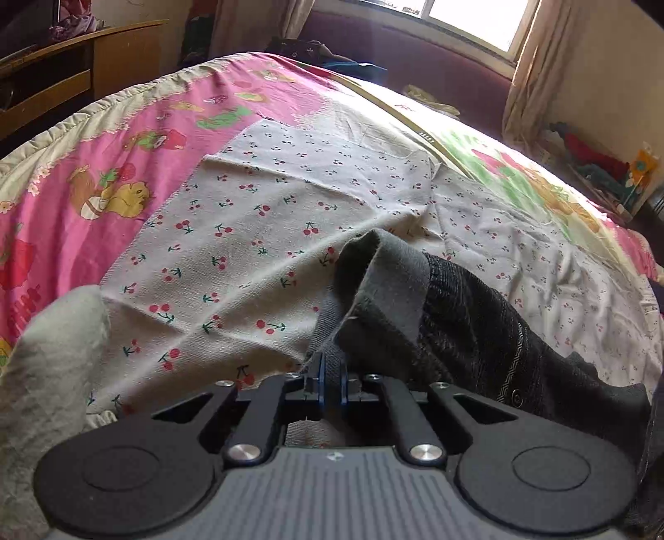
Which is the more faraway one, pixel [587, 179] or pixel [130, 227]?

pixel [587, 179]

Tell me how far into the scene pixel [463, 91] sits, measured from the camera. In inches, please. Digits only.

59.5

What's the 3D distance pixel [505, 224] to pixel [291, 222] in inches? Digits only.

12.7

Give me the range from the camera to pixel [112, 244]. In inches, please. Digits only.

8.0

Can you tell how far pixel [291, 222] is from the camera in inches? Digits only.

10.1

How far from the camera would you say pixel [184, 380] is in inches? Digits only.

6.0

